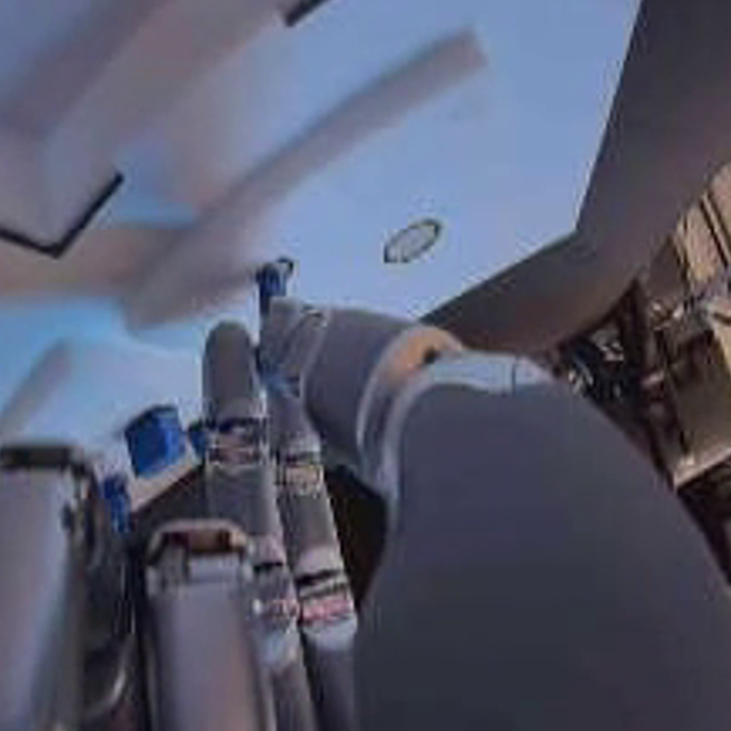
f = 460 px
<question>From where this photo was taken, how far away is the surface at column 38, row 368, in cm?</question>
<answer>approx. 11.7 cm</answer>
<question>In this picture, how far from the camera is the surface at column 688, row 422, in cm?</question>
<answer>approx. 126.7 cm</answer>
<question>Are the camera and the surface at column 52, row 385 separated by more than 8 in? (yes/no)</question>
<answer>no</answer>
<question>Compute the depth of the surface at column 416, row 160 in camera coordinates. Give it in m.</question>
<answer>approx. 0.126 m</answer>
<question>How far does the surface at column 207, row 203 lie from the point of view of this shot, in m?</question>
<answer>approx. 0.105 m</answer>
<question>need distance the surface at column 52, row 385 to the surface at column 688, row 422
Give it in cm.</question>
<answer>approx. 163.4 cm</answer>
